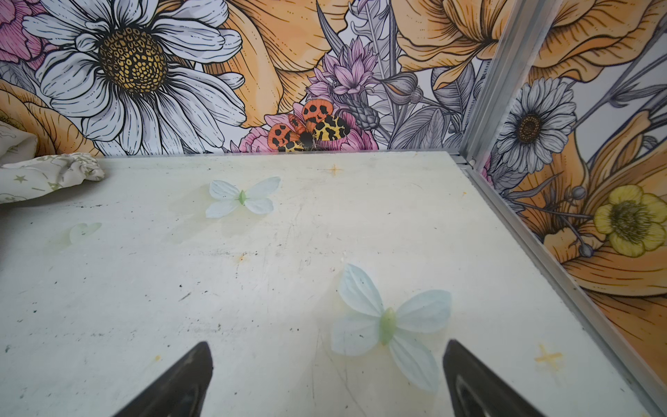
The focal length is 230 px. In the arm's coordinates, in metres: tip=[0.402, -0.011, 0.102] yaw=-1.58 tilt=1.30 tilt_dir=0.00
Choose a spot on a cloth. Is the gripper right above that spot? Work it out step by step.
Cloth: at (56, 174)
Where the gripper would land: (327, 410)
Offset right in the image: about -0.342 m
Offset up in the image: about 0.224 m
Image right, in the arm's axes = (cos(yaw), sin(yaw)) = (cos(-1.58), sin(-1.58)) = (-0.009, -1.000)
Image up, in the arm's axes = (-sin(yaw), cos(yaw)) = (1.000, -0.009)
Move = offset right * image right + offset up * image up = -0.342 * (-0.009, -1.000) + 0.224 * (1.000, -0.009) = (0.227, 0.340) m
Goal = tip + move = (0.402, -0.011) + (0.227, 0.340) = (0.629, 0.329) m
Distance to move = sqrt(0.227^2 + 0.340^2) = 0.409 m
Lined up (within 0.02 m)? 0.409 >= 0.02, so no
